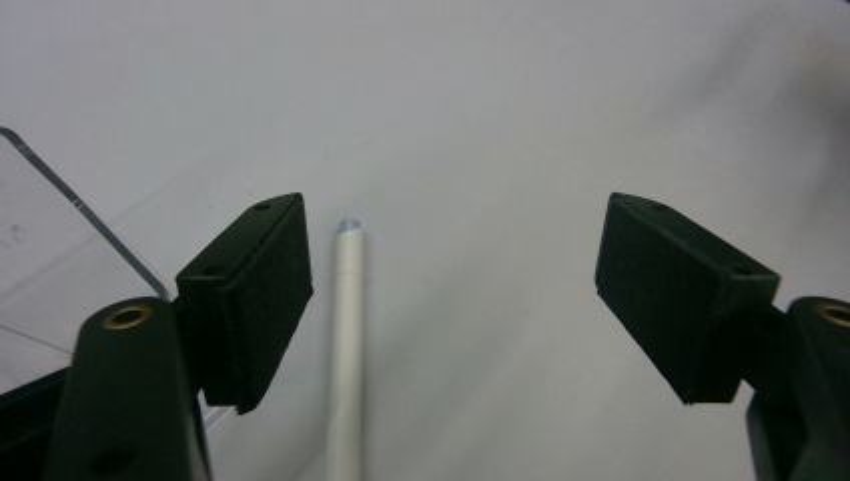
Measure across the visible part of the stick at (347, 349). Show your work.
Real span ≈ 1.4 cm
Opposite edges: (331, 349), (363, 349)
Apparent span = 363 - 331 = 32 px
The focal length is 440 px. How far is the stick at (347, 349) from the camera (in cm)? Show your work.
Depth = focal length * real span / apparent span = 440 * 1.4 / 32 = 19.2 cm
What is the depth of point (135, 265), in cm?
19.7
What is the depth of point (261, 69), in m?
0.263
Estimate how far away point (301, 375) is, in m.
0.182
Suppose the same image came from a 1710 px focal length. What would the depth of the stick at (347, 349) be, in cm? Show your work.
Depth = focal length * real span / apparent span = 1710 * 1.4 / 32 = 74.8 cm
